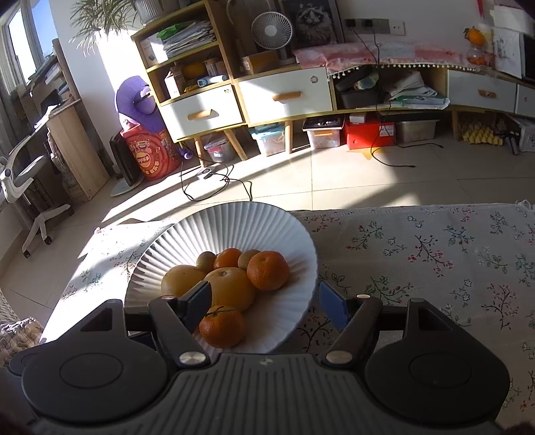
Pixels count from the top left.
1. For someone facing the lens head-on, which arm, left or right, could reach the larger yellow-green fruit near (183, 277) without crossing their body?
Right
2. If the box drawn around the larger yellow-green fruit near (183, 277) is expanded until it covers the orange near (268, 271) too, which vertical edge of the box stays where it was, the left or right one?
Left
